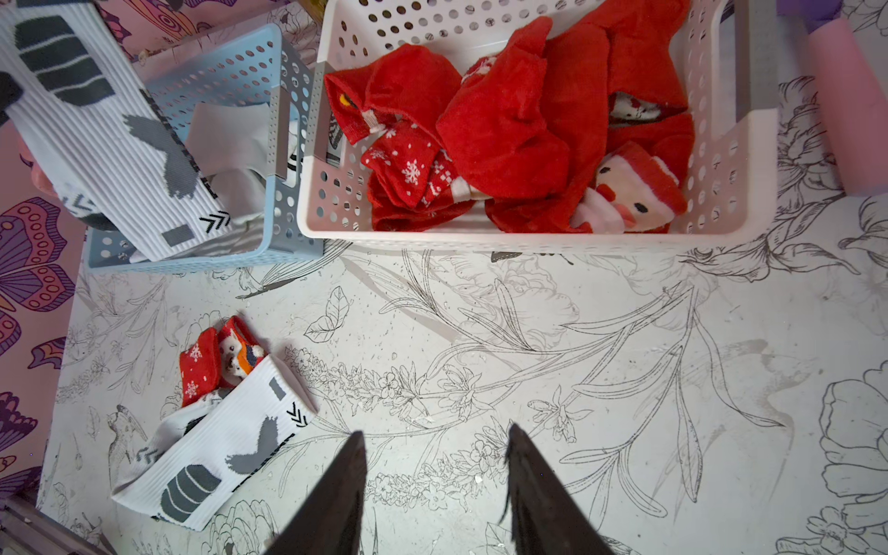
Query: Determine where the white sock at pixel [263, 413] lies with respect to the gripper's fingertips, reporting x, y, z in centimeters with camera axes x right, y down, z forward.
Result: (-18.2, 8.9, 23.5)
